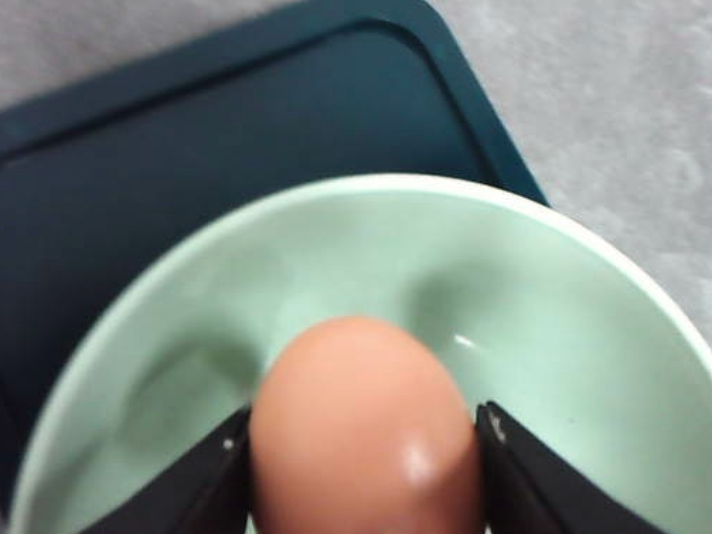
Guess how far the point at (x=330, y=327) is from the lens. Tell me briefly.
It's about 11.7 cm away.
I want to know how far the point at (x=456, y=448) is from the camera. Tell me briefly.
It's about 10.8 cm away.
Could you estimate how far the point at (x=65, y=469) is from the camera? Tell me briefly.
It's about 11.4 cm away.
